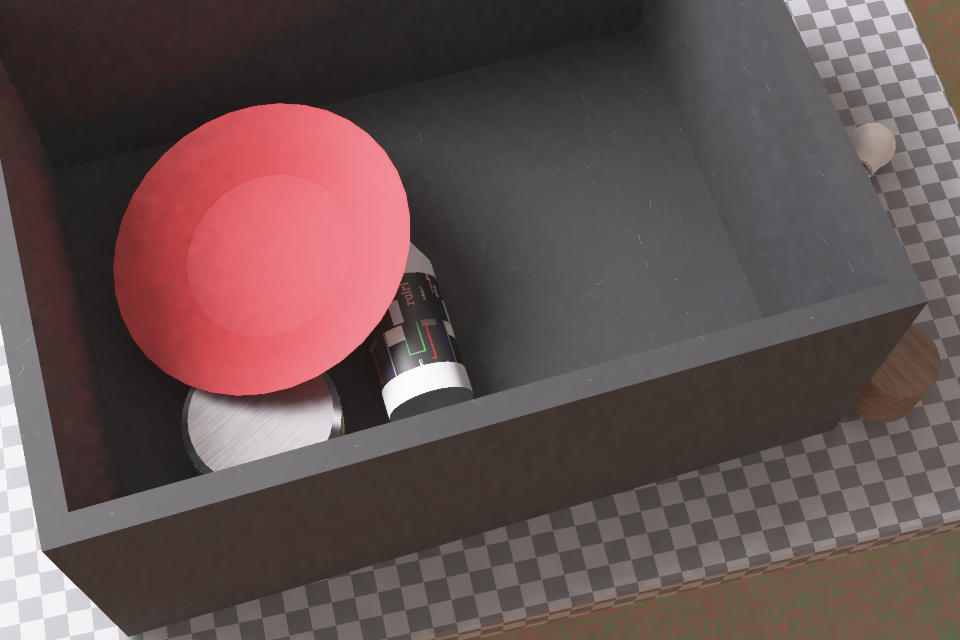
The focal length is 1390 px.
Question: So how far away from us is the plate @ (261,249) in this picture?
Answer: 30.4 inches

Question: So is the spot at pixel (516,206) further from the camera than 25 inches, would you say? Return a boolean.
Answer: true

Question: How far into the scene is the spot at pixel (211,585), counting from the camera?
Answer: 27.1 inches

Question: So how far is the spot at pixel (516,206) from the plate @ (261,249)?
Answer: 6.2 inches

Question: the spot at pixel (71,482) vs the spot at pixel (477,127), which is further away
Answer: the spot at pixel (477,127)

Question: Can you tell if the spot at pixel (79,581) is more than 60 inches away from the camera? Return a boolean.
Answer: false

